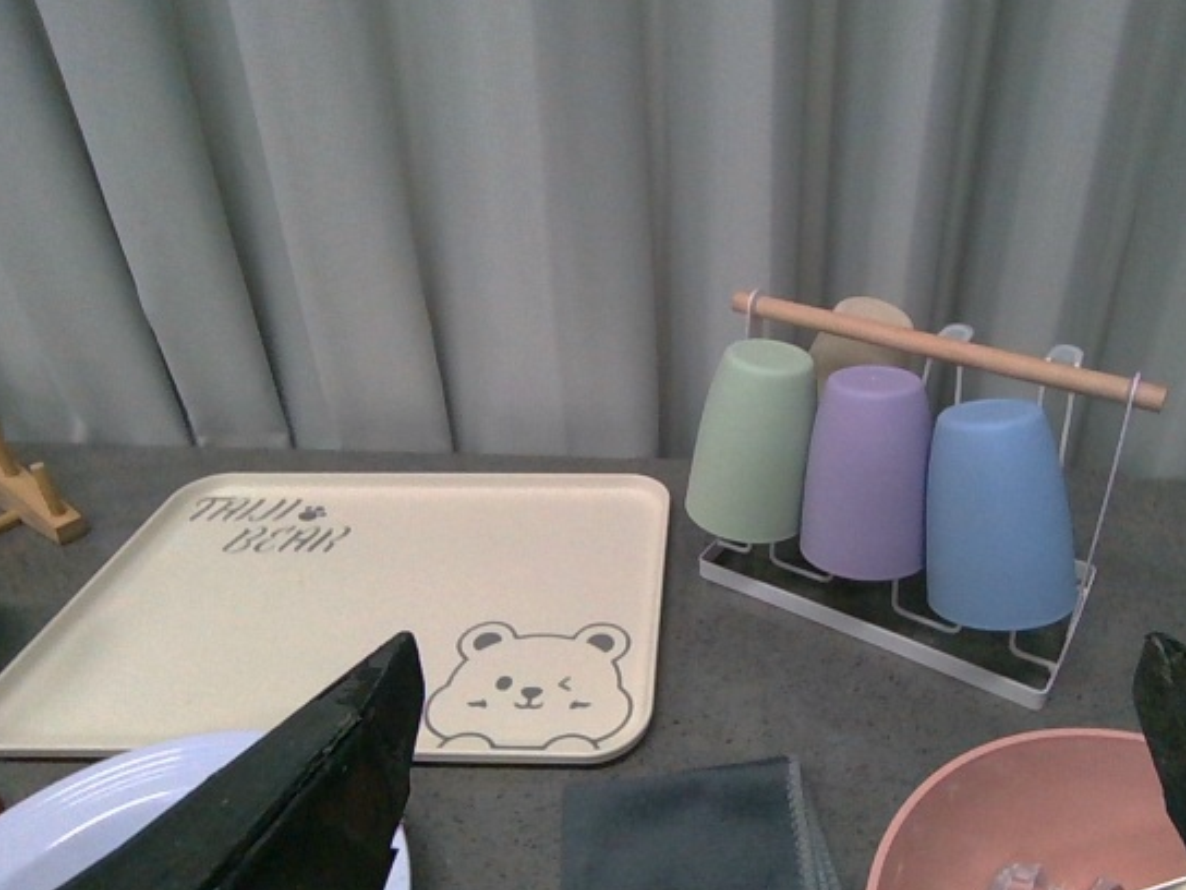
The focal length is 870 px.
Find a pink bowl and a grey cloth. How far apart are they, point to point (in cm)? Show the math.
Pink bowl: pixel (1014, 851), depth ≈ 34.6 cm
Grey cloth: pixel (690, 873), depth ≈ 38.0 cm
Difference in the image plane ≈ 13.3 cm
Depth difference = 38.0 - 34.6 = 3.4 cm
Distance = sqrt(difference in the image plane^2 + depth difference^2) = sqrt(13.3^2 + 3.4^2) = 13.7 cm
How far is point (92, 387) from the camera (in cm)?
71.2
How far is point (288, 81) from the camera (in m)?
0.566
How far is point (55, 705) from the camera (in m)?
0.493
